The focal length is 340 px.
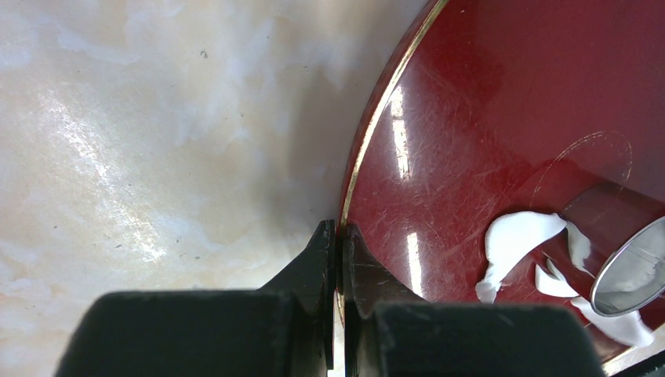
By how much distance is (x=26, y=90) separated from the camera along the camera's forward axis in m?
0.100

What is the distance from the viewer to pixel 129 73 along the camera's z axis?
10.6 centimetres

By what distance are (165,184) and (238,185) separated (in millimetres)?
26

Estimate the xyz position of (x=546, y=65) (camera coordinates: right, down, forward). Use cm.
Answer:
(9.0, -5.3, 14.5)

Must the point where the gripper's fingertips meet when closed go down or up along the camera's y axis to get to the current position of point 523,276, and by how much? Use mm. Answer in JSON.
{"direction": "down", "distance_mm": 34}

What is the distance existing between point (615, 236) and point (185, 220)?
0.200m

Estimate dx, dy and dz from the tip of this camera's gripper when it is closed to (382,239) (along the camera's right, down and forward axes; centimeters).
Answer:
(2.1, 0.5, 1.1)

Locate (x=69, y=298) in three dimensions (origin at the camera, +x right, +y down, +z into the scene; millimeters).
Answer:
(-107, 44, 133)

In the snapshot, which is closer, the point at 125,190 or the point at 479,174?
the point at 125,190

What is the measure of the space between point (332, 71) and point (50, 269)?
129 millimetres

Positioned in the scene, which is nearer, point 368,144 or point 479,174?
point 368,144

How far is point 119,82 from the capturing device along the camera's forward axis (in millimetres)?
106

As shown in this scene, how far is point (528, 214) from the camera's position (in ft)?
0.582

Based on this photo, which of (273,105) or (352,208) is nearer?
(273,105)

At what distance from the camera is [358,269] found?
9.2 cm

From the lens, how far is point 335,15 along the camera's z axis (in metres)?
0.116

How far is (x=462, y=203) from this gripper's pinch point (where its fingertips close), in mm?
64

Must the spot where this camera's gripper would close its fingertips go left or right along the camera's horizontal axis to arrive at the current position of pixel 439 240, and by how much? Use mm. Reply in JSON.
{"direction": "right", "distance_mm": 51}

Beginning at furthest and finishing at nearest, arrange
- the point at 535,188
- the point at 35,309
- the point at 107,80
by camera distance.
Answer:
1. the point at 535,188
2. the point at 35,309
3. the point at 107,80

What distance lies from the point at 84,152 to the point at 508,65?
0.163 metres

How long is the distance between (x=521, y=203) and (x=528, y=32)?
8.4 cm

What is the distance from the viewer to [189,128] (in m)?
0.119

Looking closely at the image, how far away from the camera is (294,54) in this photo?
11.8 centimetres

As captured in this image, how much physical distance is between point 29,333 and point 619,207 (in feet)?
0.909

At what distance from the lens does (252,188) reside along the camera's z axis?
0.135 m

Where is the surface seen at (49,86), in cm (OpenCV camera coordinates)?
(-8.8, -3.1, 10.1)

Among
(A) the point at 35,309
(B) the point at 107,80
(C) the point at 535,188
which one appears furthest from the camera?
(C) the point at 535,188
